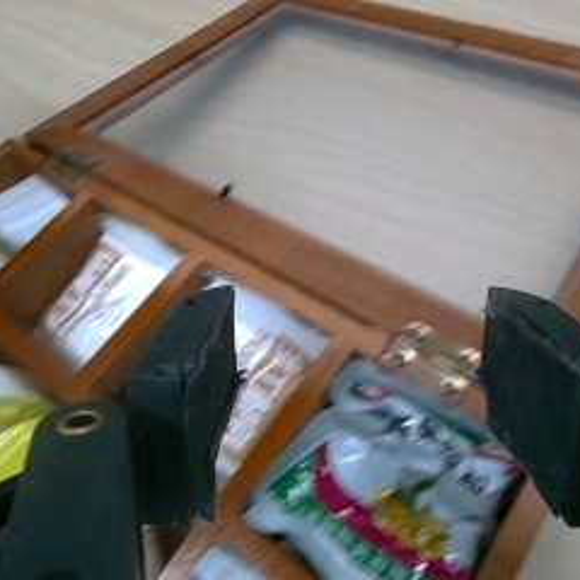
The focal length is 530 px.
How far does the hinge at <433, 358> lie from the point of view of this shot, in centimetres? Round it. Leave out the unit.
15
